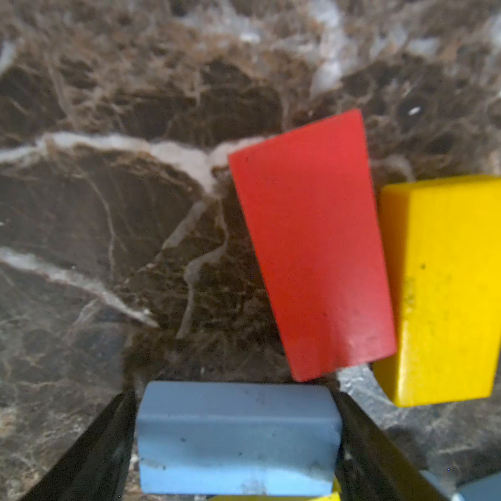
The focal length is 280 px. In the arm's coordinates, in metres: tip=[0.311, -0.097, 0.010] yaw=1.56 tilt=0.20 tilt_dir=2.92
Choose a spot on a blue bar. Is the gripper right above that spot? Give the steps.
Blue bar: at (238, 438)
Spot straight below the gripper: (232, 408)
Offset right in the picture ~ 0.001 m
Offset up in the picture ~ 0.002 m
Picture right, in the arm's axes = (cos(yaw), sin(yaw)) = (cos(1.56), sin(1.56)) = (0.011, 1.000)
Picture up, in the arm's axes = (-sin(yaw), cos(yaw)) = (-1.000, 0.011)
Move = offset right * picture right + offset up * picture up = 0.001 * (0.011, 1.000) + 0.002 * (-1.000, 0.011) = (-0.002, 0.001) m
Goal = tip + move = (0.311, -0.097) + (-0.002, 0.001) = (0.309, -0.096) m
Length of the move = sqrt((-0.002)**2 + 0.001**2) = 0.002 m
Lined up (within 0.02 m)? 0.002 < 0.02, so yes
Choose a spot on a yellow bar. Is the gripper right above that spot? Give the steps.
Yellow bar: at (449, 291)
Spot straight below the gripper: (232, 408)
Offset right in the picture ~ 0.055 m
Offset up in the picture ~ 0.046 m
Picture right, in the arm's axes = (cos(yaw), sin(yaw)) = (cos(1.56), sin(1.56)) = (0.011, 1.000)
Picture up, in the arm's axes = (-sin(yaw), cos(yaw)) = (-1.000, 0.011)
Move = offset right * picture right + offset up * picture up = 0.055 * (0.011, 1.000) + 0.046 * (-1.000, 0.011) = (-0.045, 0.056) m
Goal = tip + move = (0.311, -0.097) + (-0.045, 0.056) = (0.266, -0.041) m
Length of the move = sqrt((-0.045)**2 + 0.056**2) = 0.072 m
Lined up (within 0.02 m)? 0.072 >= 0.02, so no
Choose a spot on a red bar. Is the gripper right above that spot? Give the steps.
Red bar: at (311, 243)
Spot straight below the gripper: (232, 408)
Offset right in the picture ~ 0.018 m
Offset up in the picture ~ 0.058 m
Picture right, in the arm's axes = (cos(yaw), sin(yaw)) = (cos(1.56), sin(1.56)) = (0.011, 1.000)
Picture up, in the arm's axes = (-sin(yaw), cos(yaw)) = (-1.000, 0.011)
Move = offset right * picture right + offset up * picture up = 0.018 * (0.011, 1.000) + 0.058 * (-1.000, 0.011) = (-0.058, 0.019) m
Goal = tip + move = (0.311, -0.097) + (-0.058, 0.019) = (0.253, -0.078) m
Length of the move = sqrt((-0.058)**2 + 0.019**2) = 0.061 m
Lined up (within 0.02 m)? 0.061 >= 0.02, so no
